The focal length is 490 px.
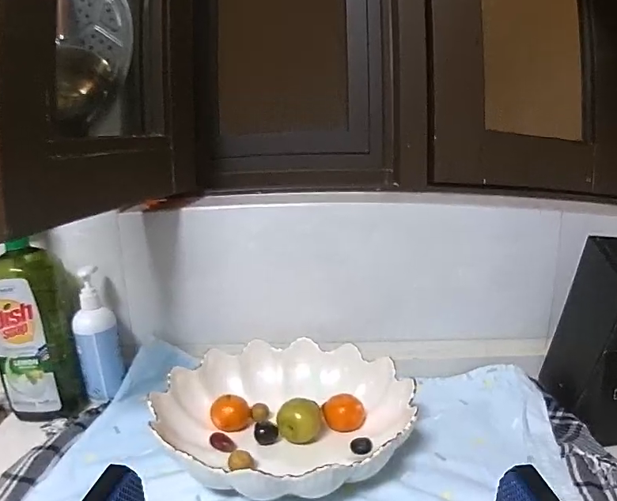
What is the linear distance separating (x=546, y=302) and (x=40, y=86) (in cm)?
65.5

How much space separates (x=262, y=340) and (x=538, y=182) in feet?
1.491

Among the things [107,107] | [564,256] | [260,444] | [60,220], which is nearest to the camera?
[60,220]

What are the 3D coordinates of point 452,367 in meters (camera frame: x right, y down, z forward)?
(0.196, 0.156, 0.631)

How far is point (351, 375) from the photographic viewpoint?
0.580 m

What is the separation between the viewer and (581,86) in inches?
25.19

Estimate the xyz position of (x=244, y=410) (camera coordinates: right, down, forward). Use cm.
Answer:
(-7.3, 17.8, 52.4)

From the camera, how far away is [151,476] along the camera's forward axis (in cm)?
44.1

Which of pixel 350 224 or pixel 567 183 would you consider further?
pixel 567 183

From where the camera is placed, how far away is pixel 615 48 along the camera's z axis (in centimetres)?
60.6

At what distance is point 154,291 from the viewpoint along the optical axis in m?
0.631

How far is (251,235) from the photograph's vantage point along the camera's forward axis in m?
0.614

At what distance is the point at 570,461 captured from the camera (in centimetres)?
44.0

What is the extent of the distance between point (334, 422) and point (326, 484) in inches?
5.54

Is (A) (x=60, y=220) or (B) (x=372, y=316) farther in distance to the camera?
(B) (x=372, y=316)

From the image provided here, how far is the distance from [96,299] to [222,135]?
31.7 cm

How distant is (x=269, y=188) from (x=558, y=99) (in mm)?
452

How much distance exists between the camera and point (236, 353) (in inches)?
25.57

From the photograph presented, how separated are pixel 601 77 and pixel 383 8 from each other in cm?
34.6

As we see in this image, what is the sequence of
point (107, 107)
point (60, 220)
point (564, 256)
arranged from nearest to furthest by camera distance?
1. point (60, 220)
2. point (107, 107)
3. point (564, 256)

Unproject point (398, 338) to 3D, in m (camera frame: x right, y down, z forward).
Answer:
(0.121, 0.117, 0.642)

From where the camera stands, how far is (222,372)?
590mm

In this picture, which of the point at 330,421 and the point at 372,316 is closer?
the point at 330,421
